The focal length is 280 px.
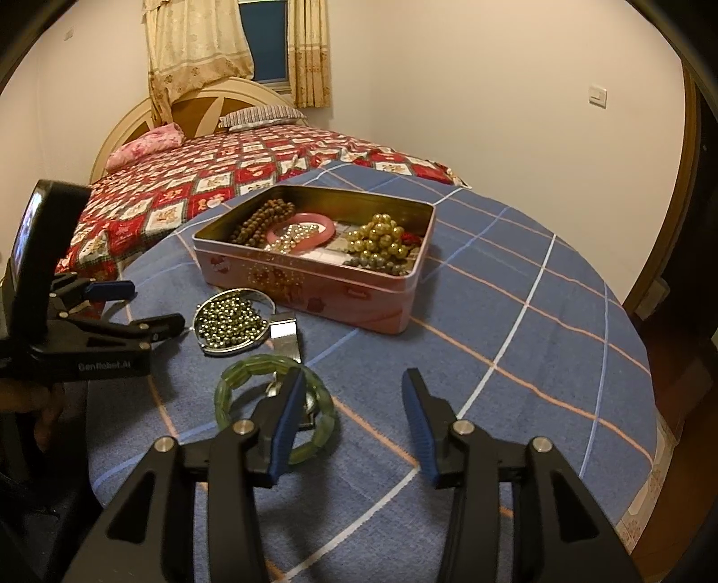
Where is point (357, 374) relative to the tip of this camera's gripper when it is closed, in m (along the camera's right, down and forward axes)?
(0.004, 0.007, 0.042)

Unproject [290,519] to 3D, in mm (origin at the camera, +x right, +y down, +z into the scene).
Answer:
(-28, 99, 97)

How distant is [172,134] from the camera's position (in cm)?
131.5

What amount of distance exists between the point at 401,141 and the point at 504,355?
2248 mm

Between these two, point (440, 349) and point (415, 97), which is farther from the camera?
point (415, 97)

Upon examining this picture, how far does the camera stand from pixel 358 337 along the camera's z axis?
194mm

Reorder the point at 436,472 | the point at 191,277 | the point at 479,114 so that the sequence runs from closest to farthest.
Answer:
1. the point at 436,472
2. the point at 191,277
3. the point at 479,114

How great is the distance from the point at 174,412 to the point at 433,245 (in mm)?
290

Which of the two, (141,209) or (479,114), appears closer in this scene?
(141,209)

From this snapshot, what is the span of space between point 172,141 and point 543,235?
2.038 metres

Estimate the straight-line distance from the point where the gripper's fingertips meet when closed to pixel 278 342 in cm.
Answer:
6.2

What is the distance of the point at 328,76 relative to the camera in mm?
1754

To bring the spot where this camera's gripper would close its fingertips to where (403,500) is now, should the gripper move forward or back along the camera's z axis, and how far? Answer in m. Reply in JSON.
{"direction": "back", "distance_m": 0.022}

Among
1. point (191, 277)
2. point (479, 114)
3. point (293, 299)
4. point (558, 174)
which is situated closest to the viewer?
point (293, 299)

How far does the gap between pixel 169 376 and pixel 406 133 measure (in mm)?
2256

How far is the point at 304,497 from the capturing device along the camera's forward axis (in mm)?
108

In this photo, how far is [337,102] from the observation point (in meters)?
1.996

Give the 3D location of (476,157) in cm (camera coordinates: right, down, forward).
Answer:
(75.6, -88.8, 134.4)

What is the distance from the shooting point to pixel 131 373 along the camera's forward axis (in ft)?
0.396

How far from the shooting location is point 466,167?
1.455 m

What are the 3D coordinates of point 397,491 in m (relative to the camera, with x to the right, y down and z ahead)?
(0.023, 0.092, 0.112)

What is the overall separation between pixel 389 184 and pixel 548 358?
1.187 ft

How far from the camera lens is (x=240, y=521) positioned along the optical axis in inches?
1.67

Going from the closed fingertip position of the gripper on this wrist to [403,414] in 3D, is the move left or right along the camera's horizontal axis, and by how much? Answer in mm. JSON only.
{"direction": "right", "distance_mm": 30}

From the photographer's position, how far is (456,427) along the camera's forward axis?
74 mm

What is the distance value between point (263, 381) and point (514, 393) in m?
0.165

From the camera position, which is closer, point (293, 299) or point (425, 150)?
point (293, 299)
